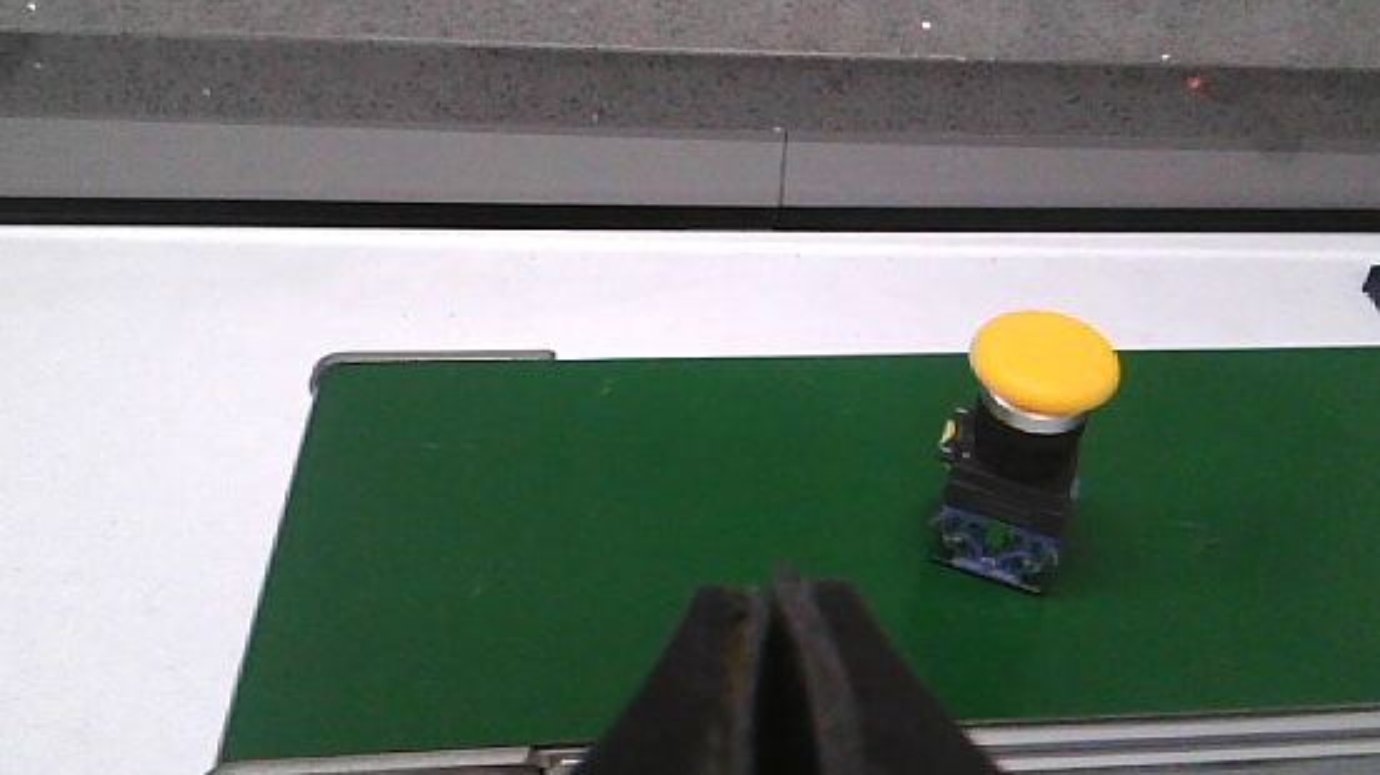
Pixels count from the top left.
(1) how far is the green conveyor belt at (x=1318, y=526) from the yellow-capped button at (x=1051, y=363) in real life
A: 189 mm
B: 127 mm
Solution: B
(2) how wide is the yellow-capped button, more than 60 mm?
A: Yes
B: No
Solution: B
